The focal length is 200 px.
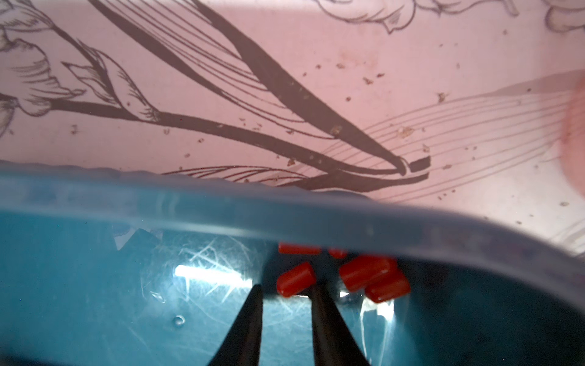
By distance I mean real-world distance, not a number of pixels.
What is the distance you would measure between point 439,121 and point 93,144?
155 mm

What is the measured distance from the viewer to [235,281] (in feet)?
0.33

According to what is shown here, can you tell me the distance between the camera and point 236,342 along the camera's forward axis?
0.06m

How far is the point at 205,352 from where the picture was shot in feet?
0.35

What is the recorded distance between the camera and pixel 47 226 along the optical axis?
0.10 metres

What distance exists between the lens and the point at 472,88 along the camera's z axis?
0.08 m

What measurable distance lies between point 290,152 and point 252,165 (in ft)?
0.06

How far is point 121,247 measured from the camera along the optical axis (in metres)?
0.10

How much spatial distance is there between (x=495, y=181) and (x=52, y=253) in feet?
0.69

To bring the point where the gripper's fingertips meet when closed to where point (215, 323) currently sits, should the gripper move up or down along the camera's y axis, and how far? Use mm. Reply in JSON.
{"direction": "down", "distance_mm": 17}

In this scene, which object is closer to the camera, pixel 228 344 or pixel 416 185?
pixel 228 344

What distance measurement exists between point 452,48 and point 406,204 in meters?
0.06

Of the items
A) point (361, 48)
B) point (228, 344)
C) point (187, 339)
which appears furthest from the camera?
point (187, 339)

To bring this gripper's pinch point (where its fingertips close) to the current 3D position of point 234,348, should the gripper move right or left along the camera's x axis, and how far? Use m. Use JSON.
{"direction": "left", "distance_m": 0.016}

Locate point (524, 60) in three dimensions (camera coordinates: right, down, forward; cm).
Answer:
(9.4, -4.4, 8.1)

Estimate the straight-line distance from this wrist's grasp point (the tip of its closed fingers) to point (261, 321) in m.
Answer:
0.02

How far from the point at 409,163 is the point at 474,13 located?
58mm

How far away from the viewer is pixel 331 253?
0.10 metres

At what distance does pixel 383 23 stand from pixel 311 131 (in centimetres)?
4.8

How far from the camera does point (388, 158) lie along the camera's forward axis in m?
0.09

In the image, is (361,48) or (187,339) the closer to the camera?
(361,48)

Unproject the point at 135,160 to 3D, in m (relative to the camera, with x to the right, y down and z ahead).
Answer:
(-0.071, -0.008, 0.096)

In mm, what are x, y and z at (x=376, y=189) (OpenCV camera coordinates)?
(40, 4, 92)

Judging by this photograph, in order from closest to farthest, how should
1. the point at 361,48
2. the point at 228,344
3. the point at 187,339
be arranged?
the point at 228,344
the point at 361,48
the point at 187,339

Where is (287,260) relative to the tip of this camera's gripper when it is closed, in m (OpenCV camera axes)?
(-0.001, -0.015, 0.001)

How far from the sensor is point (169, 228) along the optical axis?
0.10m
